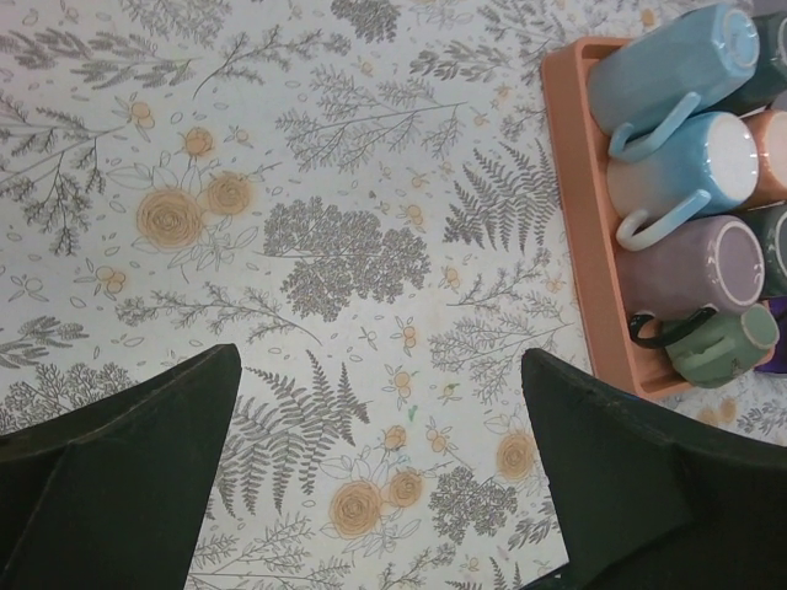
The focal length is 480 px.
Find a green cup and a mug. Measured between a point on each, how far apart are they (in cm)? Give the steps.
Green cup: at (728, 344), depth: about 41.3 cm
Mug: at (676, 70), depth: about 37.9 cm
Offset in the image plane: about 23.1 cm
Depth offset = 41.3 - 37.9 = 3.4 cm
Straight-line distance = sqrt(offset in the image plane^2 + depth offset^2) = sqrt(23.1^2 + 3.4^2) = 23.3 cm
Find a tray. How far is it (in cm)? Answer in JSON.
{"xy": [641, 371], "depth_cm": 46.0}
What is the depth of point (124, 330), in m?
0.295
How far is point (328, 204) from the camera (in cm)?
35.6
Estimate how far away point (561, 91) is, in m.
0.436
